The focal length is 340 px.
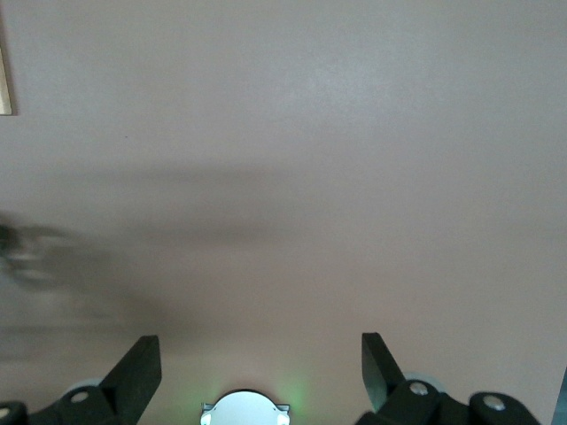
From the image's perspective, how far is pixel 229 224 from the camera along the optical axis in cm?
62.2

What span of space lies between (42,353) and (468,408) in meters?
0.836

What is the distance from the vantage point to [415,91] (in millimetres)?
564

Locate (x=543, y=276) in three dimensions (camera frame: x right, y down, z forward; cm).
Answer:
(49.6, 12.1, 65.3)

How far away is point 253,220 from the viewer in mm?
620

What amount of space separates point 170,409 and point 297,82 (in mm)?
709

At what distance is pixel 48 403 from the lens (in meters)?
0.722

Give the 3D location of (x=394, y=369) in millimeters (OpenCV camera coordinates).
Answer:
(38, 54, 117)

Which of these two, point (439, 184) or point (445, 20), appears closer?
point (445, 20)

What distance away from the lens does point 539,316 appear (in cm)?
67.6

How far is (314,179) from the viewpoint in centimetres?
60.2

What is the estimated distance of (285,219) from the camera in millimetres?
621

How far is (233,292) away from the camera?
2.156 ft

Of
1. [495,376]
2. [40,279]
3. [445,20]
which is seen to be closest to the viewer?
[445,20]

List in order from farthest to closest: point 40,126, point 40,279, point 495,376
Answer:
point 495,376
point 40,279
point 40,126

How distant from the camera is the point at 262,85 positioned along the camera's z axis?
1.839 ft

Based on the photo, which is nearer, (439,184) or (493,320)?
(439,184)

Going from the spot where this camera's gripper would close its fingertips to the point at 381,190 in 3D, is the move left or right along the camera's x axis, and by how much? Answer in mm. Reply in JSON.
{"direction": "right", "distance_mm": 180}

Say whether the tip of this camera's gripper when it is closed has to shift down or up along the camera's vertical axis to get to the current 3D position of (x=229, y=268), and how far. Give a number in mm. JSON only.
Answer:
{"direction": "down", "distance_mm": 43}

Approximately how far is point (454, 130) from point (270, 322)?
487 mm

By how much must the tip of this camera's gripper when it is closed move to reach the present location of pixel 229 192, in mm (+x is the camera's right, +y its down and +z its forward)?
(-88, -97, 443)

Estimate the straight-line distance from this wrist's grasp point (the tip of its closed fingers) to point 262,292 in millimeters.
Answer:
503

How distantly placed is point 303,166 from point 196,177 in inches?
7.41

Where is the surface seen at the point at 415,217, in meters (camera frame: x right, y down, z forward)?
(0.236, 0.006, 0.621)

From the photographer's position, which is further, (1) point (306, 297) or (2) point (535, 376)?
(2) point (535, 376)

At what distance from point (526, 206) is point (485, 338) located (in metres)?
0.278
